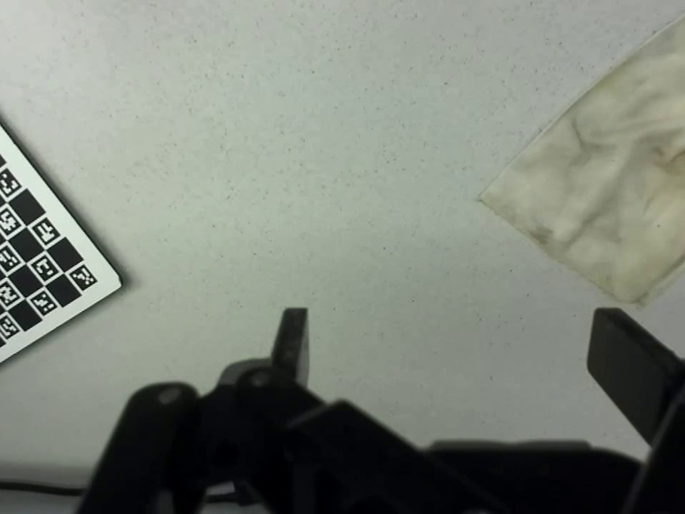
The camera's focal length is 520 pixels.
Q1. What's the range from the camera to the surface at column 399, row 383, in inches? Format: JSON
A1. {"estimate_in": 24.1}

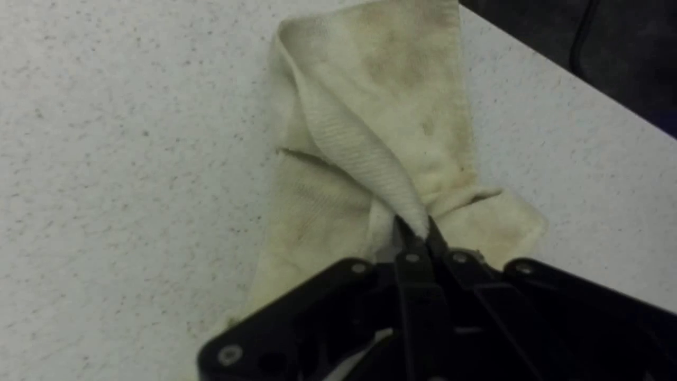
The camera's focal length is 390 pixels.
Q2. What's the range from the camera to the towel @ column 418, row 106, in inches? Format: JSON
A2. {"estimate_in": 9.0}

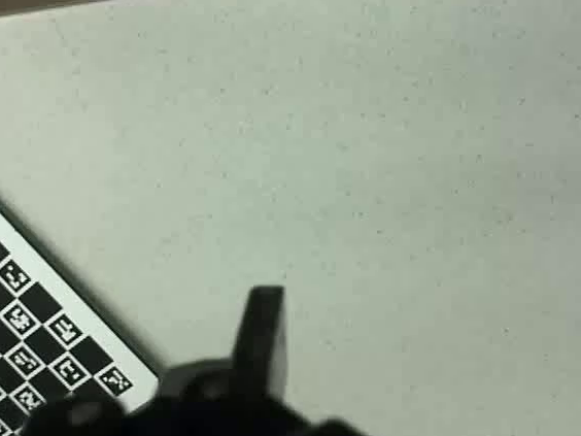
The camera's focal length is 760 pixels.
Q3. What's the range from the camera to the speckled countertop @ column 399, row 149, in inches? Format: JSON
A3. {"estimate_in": 20.0}

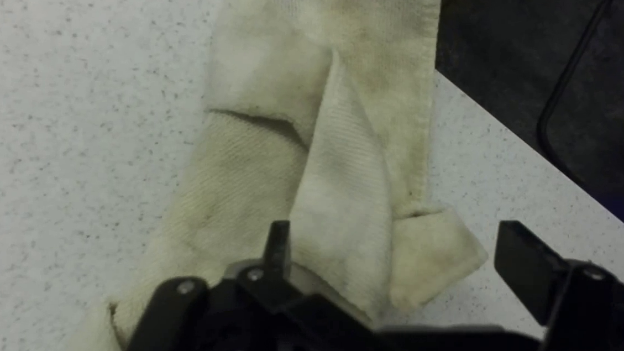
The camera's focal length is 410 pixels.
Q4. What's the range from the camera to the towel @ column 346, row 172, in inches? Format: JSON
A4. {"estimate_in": 7.6}

